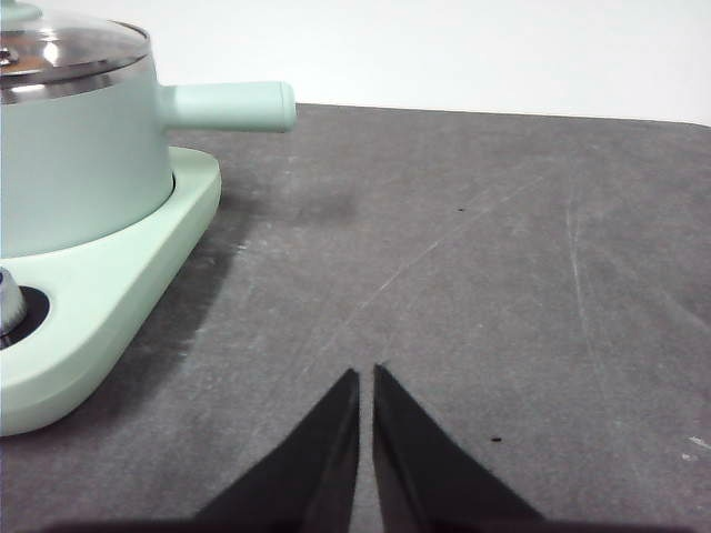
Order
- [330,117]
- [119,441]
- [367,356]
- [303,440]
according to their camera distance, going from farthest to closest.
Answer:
[330,117] > [367,356] > [119,441] > [303,440]

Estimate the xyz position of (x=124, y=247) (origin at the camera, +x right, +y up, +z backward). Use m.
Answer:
(-0.133, 0.010, -0.279)

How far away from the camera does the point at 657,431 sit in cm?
25.6

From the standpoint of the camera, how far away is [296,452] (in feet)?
0.272

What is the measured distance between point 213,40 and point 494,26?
366mm

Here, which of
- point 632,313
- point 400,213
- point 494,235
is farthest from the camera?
point 400,213

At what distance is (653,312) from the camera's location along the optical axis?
1.104 feet

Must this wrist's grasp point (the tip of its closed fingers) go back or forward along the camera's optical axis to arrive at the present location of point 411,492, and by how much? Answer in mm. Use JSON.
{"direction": "back", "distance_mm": 49}

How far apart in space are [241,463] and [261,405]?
0.111 feet

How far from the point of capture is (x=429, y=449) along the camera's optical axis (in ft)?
0.274

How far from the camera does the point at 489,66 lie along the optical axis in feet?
2.179

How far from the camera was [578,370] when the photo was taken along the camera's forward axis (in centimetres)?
28.9

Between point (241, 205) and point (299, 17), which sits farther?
point (299, 17)

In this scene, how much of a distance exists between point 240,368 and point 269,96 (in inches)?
6.63

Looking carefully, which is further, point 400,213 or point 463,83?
point 463,83

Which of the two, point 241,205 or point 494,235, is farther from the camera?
point 241,205

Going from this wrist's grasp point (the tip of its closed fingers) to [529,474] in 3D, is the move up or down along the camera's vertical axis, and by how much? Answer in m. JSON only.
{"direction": "down", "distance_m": 0.068}

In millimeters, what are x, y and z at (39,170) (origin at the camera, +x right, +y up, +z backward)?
(-162, 47, -251)

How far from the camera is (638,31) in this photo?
62.9 cm

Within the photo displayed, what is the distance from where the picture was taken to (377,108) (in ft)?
2.288

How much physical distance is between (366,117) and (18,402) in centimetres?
54.3

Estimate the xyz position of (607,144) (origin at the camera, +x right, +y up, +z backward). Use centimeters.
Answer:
(29.1, 14.4, -60.3)

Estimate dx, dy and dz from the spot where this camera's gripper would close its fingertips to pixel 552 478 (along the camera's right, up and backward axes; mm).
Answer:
(86, -69, -109)

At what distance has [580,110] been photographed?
687 millimetres

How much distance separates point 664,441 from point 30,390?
0.957 feet

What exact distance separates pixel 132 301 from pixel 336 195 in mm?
244

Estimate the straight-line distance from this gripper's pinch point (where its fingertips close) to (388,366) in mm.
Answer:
167
